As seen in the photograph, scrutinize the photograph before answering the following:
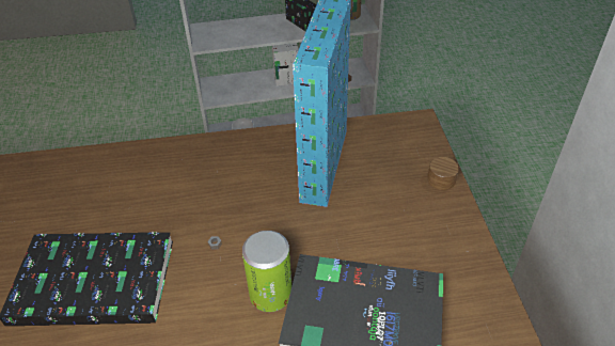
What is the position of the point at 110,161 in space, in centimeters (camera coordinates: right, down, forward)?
(-37.4, -2.2, 113.2)

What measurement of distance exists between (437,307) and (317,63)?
399 millimetres

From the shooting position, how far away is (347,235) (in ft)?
3.265

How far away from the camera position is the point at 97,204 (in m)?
1.058

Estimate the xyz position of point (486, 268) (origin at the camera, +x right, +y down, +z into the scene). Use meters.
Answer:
(0.291, 0.155, 0.941)

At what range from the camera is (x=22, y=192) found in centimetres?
108.2

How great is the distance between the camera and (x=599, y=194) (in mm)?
1260

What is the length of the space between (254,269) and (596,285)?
0.901m

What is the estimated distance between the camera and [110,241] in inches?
38.10

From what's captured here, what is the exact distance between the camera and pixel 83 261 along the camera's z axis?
94.3cm

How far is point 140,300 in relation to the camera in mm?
890

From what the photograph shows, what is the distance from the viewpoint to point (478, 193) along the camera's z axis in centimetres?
215.1

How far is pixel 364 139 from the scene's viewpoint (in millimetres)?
1160

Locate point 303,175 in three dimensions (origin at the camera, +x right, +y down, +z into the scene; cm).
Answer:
(-0.6, 0.4, 99.4)

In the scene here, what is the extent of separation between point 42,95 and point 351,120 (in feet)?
6.227

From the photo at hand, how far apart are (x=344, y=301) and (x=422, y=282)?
4.92 inches

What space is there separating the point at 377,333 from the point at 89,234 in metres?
0.496
